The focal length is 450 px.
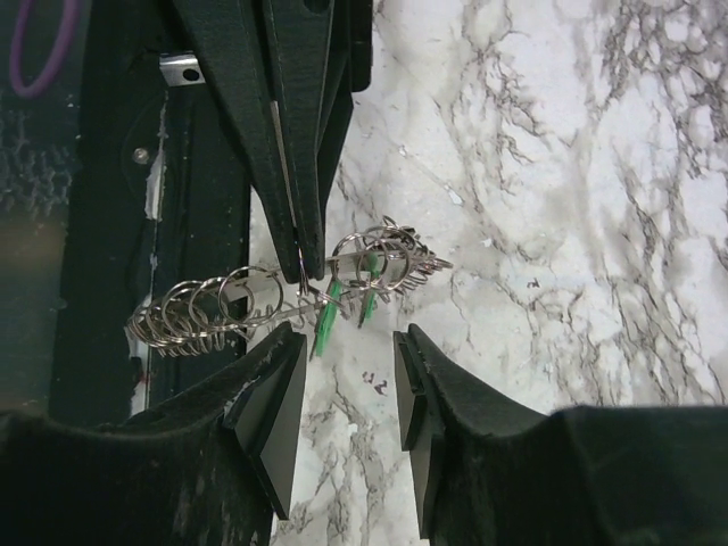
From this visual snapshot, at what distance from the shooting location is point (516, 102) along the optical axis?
35.8 centimetres

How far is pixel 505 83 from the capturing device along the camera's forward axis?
36.0 centimetres

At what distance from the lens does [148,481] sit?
0.051 m

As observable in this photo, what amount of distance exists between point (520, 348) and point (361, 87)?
0.726 ft

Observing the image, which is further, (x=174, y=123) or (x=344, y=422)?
(x=174, y=123)

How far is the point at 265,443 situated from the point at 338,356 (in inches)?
8.42

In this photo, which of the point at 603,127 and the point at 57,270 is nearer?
the point at 57,270

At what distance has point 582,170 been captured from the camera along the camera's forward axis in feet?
1.149

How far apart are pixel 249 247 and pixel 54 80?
0.199 m

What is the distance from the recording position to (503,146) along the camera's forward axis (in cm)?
35.0

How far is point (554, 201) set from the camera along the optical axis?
13.53 inches

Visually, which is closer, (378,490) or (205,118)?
(378,490)

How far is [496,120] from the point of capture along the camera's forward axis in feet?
1.160

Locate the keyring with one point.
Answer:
(229,305)

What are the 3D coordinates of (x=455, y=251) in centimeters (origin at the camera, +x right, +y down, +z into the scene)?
(6.5, -1.8, 33.1)

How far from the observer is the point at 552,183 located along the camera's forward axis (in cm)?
34.6

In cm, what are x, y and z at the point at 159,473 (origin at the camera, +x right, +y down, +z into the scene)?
(-2.4, 2.3, 5.2)

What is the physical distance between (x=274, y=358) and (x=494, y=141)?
29.6 cm
